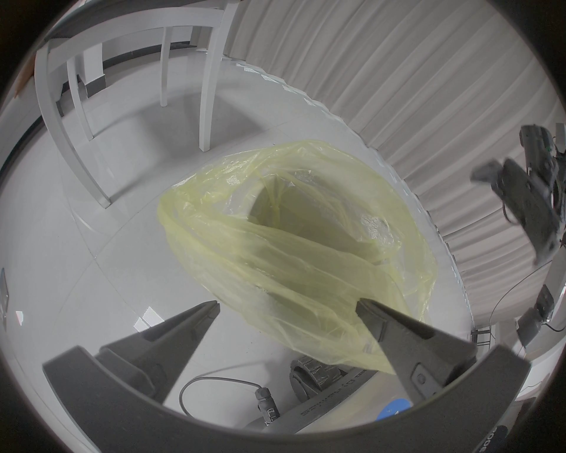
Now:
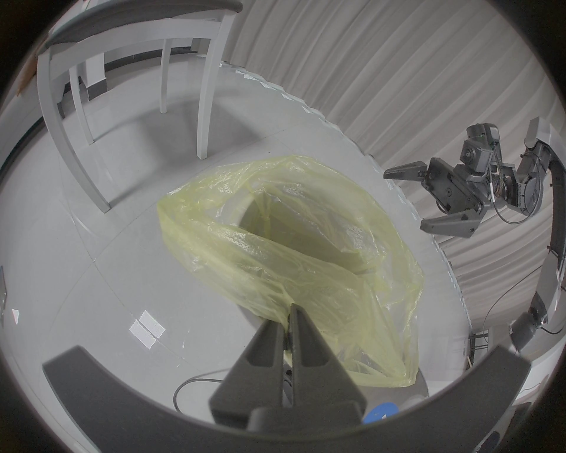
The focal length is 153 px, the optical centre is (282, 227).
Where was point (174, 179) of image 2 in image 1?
[176, 172]
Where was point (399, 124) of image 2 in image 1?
[403, 116]
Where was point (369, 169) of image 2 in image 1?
[374, 162]
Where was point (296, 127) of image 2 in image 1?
[299, 119]
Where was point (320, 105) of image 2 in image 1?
[322, 97]
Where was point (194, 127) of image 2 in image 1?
[196, 119]
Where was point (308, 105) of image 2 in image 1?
[310, 97]
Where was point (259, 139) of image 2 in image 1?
[262, 130]
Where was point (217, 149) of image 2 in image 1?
[220, 142]
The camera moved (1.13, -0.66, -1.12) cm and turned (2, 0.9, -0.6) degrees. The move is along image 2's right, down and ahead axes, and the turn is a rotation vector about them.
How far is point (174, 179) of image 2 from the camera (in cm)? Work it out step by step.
Same point in image 1: (176, 172)
Lens distortion: too large to triangulate
Estimated depth ≈ 37.7 cm
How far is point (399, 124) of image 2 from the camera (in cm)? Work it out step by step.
Same point in image 1: (403, 116)
Lens distortion: too large to triangulate
Estimated depth ≈ 79.2 cm
